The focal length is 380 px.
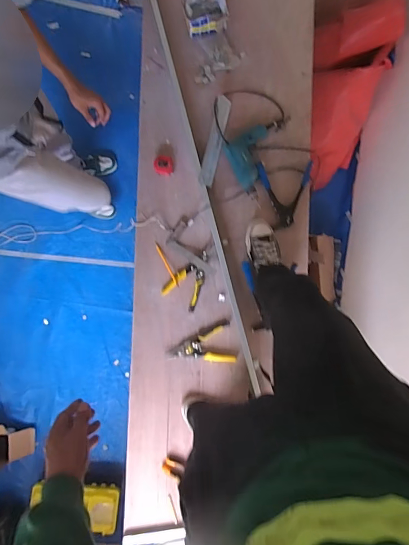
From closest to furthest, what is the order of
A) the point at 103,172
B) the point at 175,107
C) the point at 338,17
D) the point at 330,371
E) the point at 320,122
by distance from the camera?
1. the point at 330,371
2. the point at 175,107
3. the point at 338,17
4. the point at 320,122
5. the point at 103,172

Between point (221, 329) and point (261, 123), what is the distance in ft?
2.359

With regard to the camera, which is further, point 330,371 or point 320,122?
point 320,122

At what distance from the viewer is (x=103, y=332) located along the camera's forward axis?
6.607ft

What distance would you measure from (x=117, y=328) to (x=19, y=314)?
0.474 meters

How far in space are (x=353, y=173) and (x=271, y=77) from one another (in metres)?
0.815

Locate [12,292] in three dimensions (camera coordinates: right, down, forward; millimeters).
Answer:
(-948, 99, 1923)

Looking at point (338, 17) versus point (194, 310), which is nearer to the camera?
point (194, 310)

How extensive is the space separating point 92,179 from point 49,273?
78.2 cm

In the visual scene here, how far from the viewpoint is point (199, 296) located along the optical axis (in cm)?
128.2

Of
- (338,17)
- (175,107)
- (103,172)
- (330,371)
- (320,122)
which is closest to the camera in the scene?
(330,371)

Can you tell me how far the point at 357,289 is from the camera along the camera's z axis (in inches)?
72.34

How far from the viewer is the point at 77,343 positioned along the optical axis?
1980 mm

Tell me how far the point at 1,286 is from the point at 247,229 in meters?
1.341

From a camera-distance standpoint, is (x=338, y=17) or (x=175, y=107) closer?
(x=175, y=107)

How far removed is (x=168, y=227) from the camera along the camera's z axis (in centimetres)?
126.4

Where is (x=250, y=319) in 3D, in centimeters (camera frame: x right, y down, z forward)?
(15.8, 15.8, 127.1)

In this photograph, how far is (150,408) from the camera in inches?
51.31

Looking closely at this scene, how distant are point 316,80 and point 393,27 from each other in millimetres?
345

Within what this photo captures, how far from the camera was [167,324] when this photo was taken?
129.3 centimetres

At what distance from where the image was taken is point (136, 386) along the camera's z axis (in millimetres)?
1301

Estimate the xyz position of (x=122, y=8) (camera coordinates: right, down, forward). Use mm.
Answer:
(-404, -1308, 1835)

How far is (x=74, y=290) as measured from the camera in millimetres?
1960
